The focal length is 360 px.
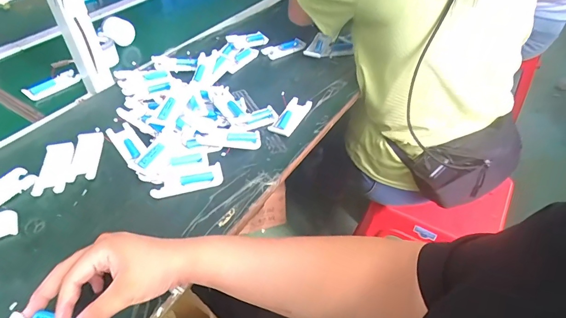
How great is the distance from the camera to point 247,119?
62.4cm

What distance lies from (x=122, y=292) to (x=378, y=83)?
555 millimetres

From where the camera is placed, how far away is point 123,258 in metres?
0.372

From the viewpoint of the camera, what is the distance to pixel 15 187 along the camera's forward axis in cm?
53.2

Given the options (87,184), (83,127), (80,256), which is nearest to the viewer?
(80,256)

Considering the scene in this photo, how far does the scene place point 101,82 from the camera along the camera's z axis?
0.679 metres

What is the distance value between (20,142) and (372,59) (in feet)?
2.061

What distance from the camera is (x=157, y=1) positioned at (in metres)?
1.146

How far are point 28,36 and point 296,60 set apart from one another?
671 mm

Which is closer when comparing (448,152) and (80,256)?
(80,256)

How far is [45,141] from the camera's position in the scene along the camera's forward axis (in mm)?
594

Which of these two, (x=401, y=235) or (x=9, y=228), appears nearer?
(x=9, y=228)

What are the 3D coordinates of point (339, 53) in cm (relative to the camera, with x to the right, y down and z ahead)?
(13.0, -24.2, 82.4)

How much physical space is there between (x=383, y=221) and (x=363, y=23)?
0.473 metres

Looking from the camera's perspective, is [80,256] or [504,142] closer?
[80,256]

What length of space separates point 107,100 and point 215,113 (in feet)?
0.705

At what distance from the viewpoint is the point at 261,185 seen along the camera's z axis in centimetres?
54.0

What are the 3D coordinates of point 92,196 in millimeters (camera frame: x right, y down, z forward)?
(-279, 56, 527)

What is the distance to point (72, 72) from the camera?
29.57 inches

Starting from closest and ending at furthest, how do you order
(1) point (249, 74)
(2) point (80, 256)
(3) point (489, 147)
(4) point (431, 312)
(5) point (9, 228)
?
(4) point (431, 312) → (2) point (80, 256) → (5) point (9, 228) → (3) point (489, 147) → (1) point (249, 74)

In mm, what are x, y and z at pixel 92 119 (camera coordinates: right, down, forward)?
(-332, -68, 625)

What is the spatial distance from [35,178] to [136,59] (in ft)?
1.567

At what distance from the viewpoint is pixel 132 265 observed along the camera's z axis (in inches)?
14.60
